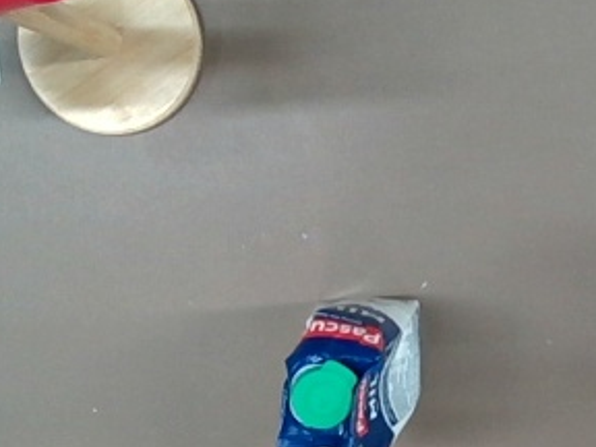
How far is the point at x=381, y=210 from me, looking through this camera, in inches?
22.9
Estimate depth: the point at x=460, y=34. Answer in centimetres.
56.7
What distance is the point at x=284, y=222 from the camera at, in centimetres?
59.3
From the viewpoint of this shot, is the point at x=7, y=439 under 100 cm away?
yes
